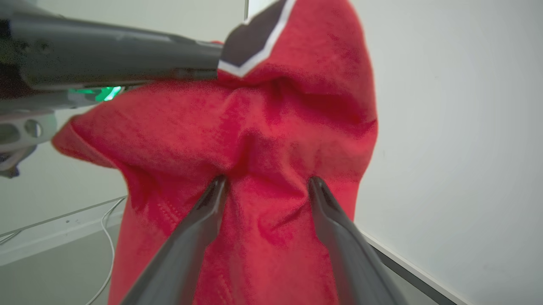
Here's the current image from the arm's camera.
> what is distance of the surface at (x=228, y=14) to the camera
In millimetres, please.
667 mm
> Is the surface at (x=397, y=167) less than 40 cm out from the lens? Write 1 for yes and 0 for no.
0
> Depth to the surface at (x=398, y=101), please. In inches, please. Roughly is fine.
23 in
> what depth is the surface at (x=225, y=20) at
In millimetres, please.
666 mm
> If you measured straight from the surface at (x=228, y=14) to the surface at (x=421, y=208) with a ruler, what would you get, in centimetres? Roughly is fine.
86 cm
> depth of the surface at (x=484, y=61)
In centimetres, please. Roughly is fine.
42 cm
